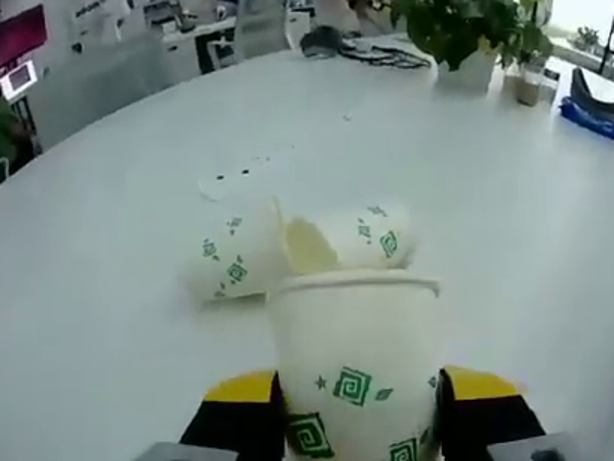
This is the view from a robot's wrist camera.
Estimate how far from the lens the potted plant @ (469, 17) is. Reply in plain English.
Answer: The potted plant @ (469, 17) sits about 440 mm away.
the spot at pixel (300, 84) or the spot at pixel (587, 23) nearer to camera
Reply in plain English.
Answer: The nearer one is the spot at pixel (300, 84).
In this image, which is closer: the spot at pixel (116, 409) or the spot at pixel (306, 289)? Reply in plain English.
Answer: The spot at pixel (306, 289).
Tell me the distance between the camera and the upright paper cup. Reply in plain English.
Answer: The camera is 78 mm from the upright paper cup.
Locate the white tabletop and estimate the distance from the camera (millimeters).
Answer: (95, 316), 254 mm
